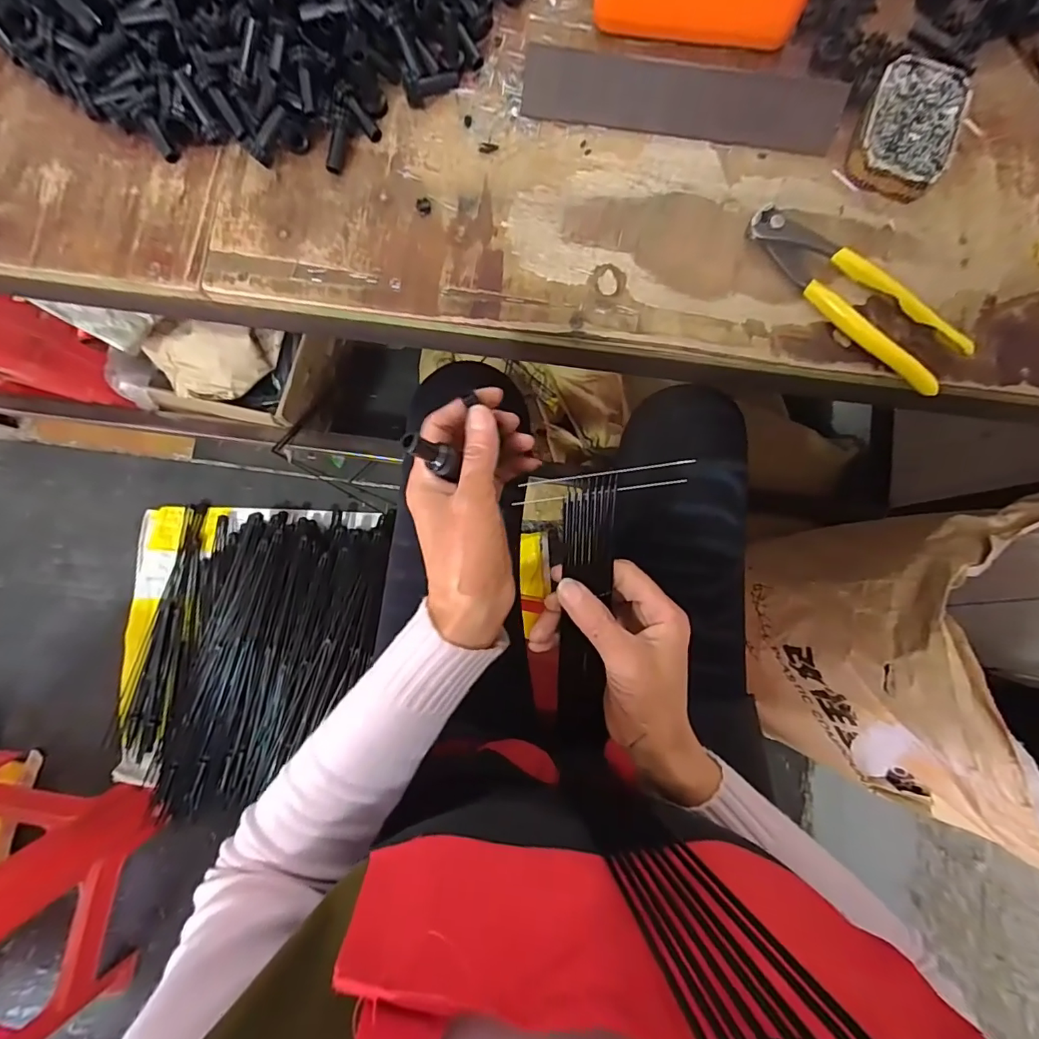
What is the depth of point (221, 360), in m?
0.784
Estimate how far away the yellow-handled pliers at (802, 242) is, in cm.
34.2
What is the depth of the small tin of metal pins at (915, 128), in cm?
34.5
